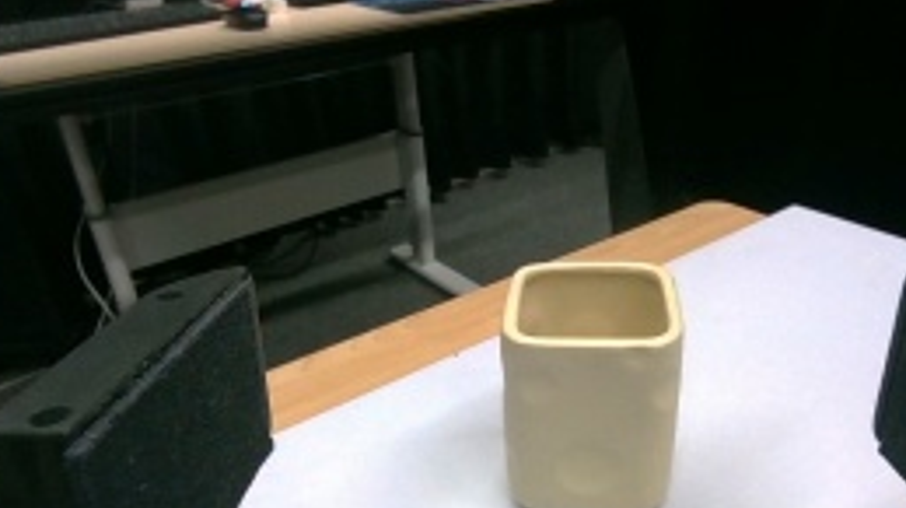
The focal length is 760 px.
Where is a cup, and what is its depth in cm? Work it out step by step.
Position in the image: (568, 429)
Endpoints: (505, 390), (676, 390)
Apparent size = 676 − 505 = 171 px
Real size ≈ 7.7 cm
Distance = focal length × real size ÷ apparent size = 760 × 7.7 ÷ 171 = 34.2 cm
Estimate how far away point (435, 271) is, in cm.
206.9
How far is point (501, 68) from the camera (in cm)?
267.9
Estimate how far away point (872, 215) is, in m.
1.320
